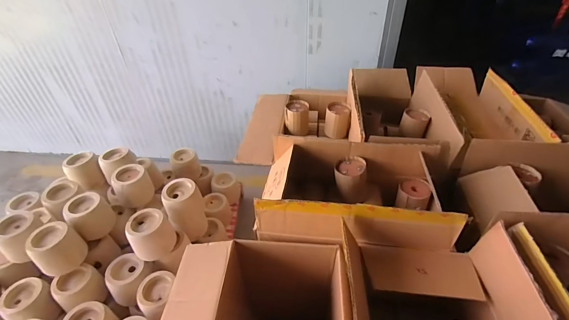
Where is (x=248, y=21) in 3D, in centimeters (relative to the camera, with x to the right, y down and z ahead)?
(-16.2, -63.1, 139.6)

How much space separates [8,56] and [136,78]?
0.706 m

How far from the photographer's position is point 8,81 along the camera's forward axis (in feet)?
5.980

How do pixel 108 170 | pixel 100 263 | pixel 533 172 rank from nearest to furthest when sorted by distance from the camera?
pixel 533 172, pixel 100 263, pixel 108 170

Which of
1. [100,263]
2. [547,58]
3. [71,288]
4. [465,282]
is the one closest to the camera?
[465,282]

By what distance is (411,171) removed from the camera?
845 mm

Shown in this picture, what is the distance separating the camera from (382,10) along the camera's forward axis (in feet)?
4.226

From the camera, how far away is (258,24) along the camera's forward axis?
1.394 m

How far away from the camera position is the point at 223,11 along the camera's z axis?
4.508 feet

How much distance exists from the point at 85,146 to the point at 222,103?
3.233 feet

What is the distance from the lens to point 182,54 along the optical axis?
1.531 meters

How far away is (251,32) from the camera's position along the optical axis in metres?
1.421

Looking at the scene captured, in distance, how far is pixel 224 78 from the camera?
160.2 cm

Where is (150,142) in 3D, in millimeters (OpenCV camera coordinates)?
(-844, -110, 1928)

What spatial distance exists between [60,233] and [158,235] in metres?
0.316

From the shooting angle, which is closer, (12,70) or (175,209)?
(175,209)

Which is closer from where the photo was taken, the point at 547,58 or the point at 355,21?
the point at 355,21

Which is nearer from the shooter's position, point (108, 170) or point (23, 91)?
point (108, 170)

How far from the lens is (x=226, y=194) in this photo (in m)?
1.513

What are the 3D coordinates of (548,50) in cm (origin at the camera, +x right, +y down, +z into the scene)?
(145.5, -60.6, 169.1)

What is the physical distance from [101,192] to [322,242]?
1035 millimetres

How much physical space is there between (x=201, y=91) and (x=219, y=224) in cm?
75.8

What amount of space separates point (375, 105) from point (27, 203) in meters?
1.472
